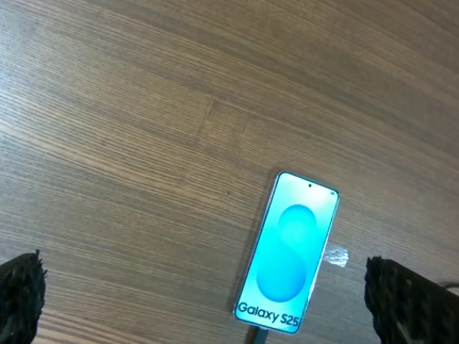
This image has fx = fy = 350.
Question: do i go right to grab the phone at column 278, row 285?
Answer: yep

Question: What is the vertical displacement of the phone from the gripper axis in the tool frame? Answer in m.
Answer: down by 0.185

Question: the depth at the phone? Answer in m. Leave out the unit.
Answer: 0.327

